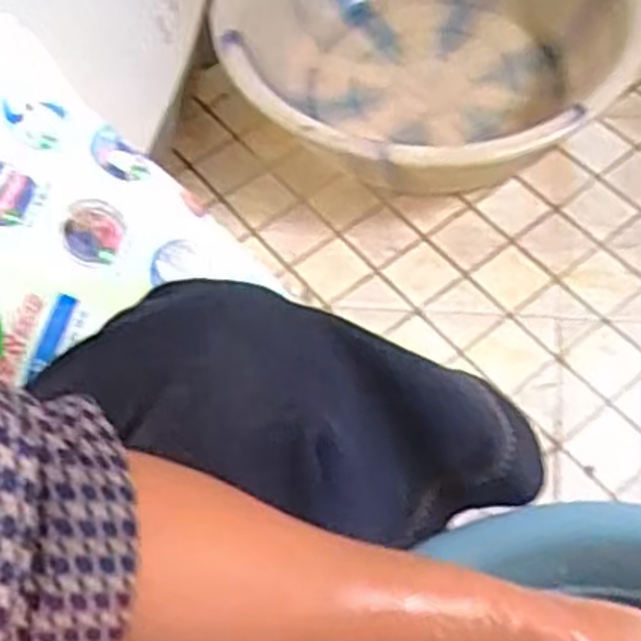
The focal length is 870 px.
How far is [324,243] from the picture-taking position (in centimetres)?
102.0

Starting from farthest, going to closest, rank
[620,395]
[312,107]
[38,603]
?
[312,107]
[620,395]
[38,603]

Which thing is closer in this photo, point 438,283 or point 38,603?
point 38,603

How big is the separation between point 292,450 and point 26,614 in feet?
0.42

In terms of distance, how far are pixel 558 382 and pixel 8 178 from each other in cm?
54.7

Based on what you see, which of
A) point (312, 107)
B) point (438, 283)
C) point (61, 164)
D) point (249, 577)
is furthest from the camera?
point (312, 107)

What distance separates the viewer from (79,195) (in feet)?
2.33

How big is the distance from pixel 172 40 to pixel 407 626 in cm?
81.3

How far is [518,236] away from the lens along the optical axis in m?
1.00

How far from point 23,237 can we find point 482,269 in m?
0.50

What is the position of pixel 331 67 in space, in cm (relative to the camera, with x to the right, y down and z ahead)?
(1.7, -36.7, 126.0)

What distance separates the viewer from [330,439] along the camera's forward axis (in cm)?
39.4

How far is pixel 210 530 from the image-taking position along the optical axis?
33.6 centimetres

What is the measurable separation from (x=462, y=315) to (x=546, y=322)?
9.1 centimetres

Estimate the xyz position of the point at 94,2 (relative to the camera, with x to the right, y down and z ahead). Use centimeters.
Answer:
(-23.2, -33.0, 92.4)

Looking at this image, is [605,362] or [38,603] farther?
[605,362]

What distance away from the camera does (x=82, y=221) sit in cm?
70.7

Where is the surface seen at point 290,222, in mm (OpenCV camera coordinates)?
(-34, -116, 1034)

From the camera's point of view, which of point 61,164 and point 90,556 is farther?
point 61,164

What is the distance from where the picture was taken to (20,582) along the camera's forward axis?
0.28 meters

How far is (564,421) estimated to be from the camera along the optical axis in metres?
0.86

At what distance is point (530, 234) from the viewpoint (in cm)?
99.7

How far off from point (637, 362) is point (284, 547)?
2.098ft
